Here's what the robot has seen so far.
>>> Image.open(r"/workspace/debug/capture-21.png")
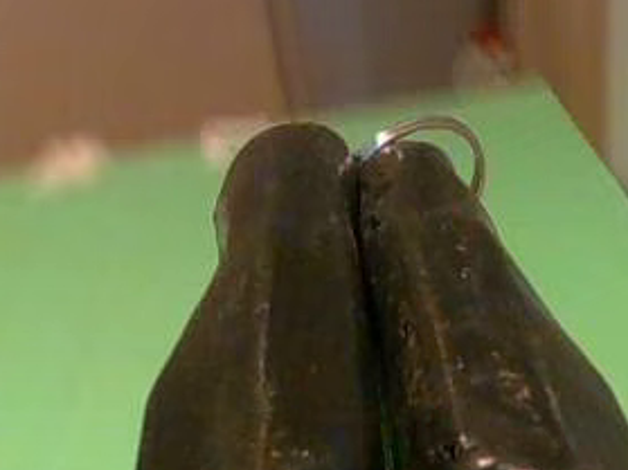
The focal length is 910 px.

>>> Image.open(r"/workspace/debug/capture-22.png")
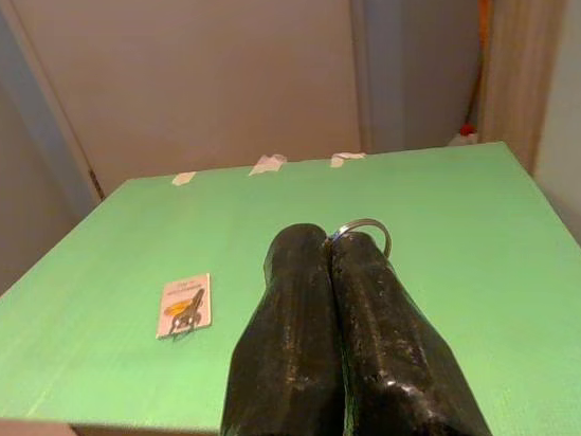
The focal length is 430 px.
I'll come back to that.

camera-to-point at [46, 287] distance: 49.6 centimeters
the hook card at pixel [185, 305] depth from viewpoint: 41.0 centimeters
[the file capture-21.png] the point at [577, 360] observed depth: 6.7 centimeters
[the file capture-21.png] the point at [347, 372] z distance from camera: 6.5 centimeters
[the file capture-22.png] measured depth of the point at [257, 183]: 63.8 centimeters
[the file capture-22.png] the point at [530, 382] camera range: 28.2 centimeters
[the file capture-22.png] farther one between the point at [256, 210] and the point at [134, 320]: the point at [256, 210]
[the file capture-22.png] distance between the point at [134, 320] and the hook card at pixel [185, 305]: 5.1 centimeters
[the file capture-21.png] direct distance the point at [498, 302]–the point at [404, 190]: 1.9 centimeters
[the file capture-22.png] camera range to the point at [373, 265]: 7.7 centimeters
